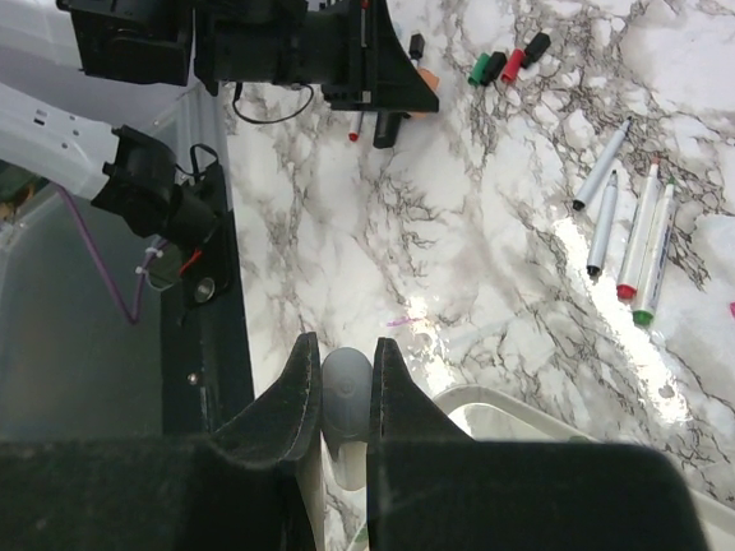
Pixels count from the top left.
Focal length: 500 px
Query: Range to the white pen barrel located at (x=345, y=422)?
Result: approx. 0.115 metres
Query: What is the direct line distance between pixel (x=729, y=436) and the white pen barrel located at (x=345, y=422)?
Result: approx. 0.286 metres
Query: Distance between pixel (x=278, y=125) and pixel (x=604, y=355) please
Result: approx. 0.468 metres
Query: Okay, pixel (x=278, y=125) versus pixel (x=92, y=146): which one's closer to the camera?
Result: pixel (x=92, y=146)
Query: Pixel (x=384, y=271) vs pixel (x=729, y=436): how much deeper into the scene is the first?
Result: approx. 0.174 metres
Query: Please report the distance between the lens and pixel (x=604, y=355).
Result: approx. 0.340 metres
